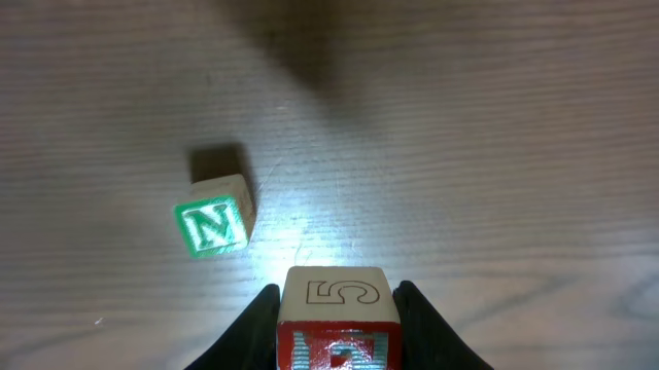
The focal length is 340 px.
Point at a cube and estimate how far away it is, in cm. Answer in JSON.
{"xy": [340, 332], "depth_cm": 7.8}
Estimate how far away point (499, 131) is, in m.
0.188
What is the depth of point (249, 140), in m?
0.178
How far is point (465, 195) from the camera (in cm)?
20.0
